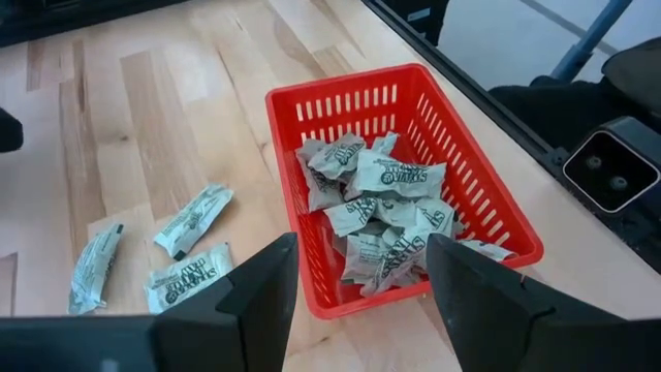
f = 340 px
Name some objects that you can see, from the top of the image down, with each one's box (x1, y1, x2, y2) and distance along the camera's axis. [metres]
1. red plastic basket: [266, 64, 543, 319], 0.247 m
2. white candy packet: [308, 132, 366, 180], 0.224 m
3. white candy packet: [296, 138, 344, 212], 0.230 m
4. white candy packet: [347, 150, 446, 198], 0.209 m
5. white candy packet: [154, 184, 233, 260], 0.216 m
6. white candy packet: [323, 197, 377, 237], 0.194 m
7. white candy packet: [374, 198, 416, 227], 0.198 m
8. white candy packet: [68, 224, 124, 315], 0.204 m
9. white candy packet: [360, 225, 430, 297], 0.180 m
10. white candy packet: [341, 234, 388, 283], 0.184 m
11. white candy packet: [145, 243, 233, 314], 0.202 m

